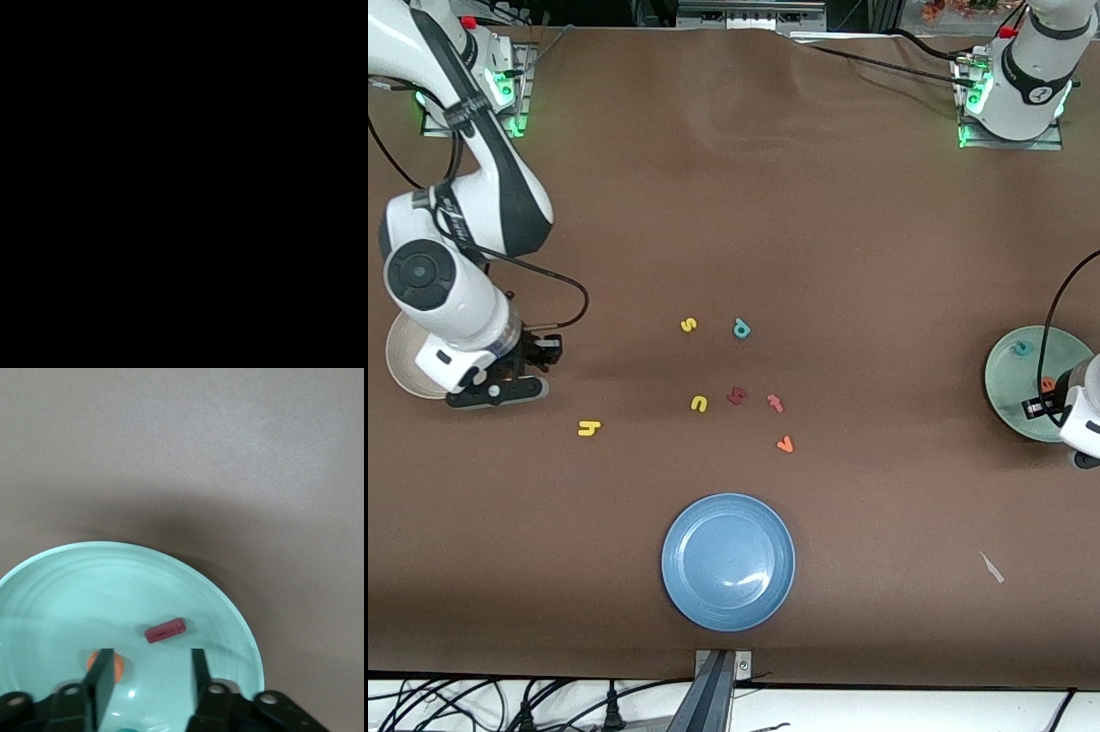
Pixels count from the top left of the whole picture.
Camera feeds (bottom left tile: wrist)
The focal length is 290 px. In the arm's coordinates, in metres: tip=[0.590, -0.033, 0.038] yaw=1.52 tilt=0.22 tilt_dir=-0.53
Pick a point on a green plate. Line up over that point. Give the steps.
Green plate: pixel (39, 611)
Where the gripper would land: (160, 629)
Gap right in the picture ≈ -0.085 m
Gap up in the picture ≈ 0.012 m
Picture right, in the arm's axes = (cos(yaw), sin(yaw)) = (cos(1.52), sin(1.52)) = (0.051, 0.999)
Picture up, in the arm's axes = (-sin(yaw), cos(yaw)) = (-0.999, 0.051)
Move = gap right · picture right + gap up · picture up = -0.085 · (0.051, 0.999) + 0.012 · (-0.999, 0.051) = (-0.016, -0.084) m
New position = tip + move = (0.590, -0.033) + (-0.016, -0.084) = (0.574, -0.117) m
Distance to move = √((-0.016)² + (-0.084)²) = 0.086 m
Lined up to begin with (within 0.02 m)? 0.086 ≥ 0.02, so no
